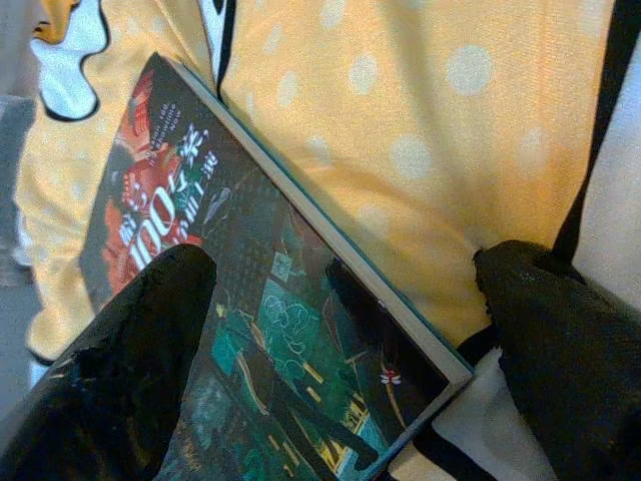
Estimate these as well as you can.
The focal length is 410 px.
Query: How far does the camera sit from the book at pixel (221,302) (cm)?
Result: 15.0 centimetres
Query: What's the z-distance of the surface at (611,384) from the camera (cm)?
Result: 6.0 centimetres
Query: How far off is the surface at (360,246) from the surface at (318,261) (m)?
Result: 0.013 metres
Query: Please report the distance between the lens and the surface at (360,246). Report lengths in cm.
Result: 11.9 centimetres
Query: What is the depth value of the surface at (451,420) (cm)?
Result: 9.7 centimetres
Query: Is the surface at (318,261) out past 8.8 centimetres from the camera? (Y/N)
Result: Y
